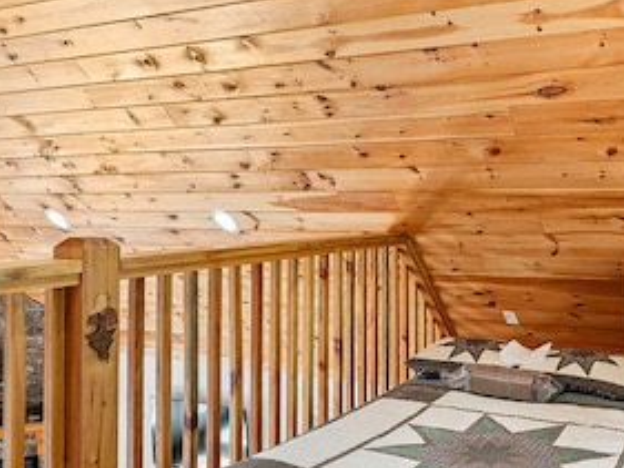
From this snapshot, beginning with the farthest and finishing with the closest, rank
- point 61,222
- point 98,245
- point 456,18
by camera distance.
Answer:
point 61,222 > point 456,18 > point 98,245

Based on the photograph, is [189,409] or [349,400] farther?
[349,400]

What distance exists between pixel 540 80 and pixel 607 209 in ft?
2.53

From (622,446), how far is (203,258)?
1.40 m

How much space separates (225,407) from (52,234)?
1.97 m

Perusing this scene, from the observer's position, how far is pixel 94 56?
129 inches

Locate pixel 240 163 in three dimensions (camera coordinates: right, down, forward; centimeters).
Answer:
(-33, -35, 355)

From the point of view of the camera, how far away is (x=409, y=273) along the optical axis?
3721mm

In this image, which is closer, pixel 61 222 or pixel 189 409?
pixel 189 409

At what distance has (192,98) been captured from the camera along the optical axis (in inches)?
129

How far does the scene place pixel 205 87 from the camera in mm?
3158

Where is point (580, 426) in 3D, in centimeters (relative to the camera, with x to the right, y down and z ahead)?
(90, 65, 226)

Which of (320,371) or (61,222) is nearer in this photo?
(320,371)

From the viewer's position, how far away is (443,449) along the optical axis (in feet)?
6.99

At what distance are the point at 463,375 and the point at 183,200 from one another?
2.01 meters

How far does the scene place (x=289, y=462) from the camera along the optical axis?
206 cm

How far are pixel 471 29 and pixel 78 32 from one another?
1.74m

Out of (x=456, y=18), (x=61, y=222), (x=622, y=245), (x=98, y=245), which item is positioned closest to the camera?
(x=98, y=245)

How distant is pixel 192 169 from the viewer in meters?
3.79

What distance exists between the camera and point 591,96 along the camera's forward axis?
2.34 meters

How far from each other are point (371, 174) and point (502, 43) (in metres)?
1.04

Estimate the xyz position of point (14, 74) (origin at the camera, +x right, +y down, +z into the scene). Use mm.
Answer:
(-1379, -764, 3647)

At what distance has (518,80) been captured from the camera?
2420 mm
